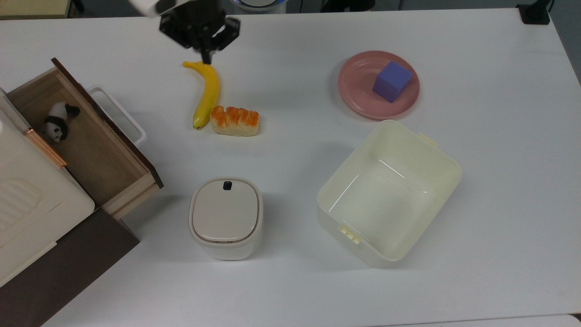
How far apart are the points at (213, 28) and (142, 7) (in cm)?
14.5
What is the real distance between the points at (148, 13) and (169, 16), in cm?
11.2
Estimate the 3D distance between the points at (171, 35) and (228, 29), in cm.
9.3
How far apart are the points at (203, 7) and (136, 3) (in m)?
0.091
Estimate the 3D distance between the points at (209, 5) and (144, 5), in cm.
9.9
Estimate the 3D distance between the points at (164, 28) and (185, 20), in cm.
7.2
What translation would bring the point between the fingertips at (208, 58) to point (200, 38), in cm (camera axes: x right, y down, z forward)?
-0.3, -2.3, -4.3
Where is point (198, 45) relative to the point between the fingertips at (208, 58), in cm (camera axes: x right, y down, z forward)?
-0.5, -0.9, -5.3
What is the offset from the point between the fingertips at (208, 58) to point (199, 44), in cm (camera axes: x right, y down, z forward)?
-0.3, -0.9, -5.5
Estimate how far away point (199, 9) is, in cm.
55.8
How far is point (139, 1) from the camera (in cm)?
49.7
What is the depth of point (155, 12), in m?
0.508
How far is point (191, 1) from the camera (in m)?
0.546
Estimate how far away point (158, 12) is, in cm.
51.2
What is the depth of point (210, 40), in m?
0.649
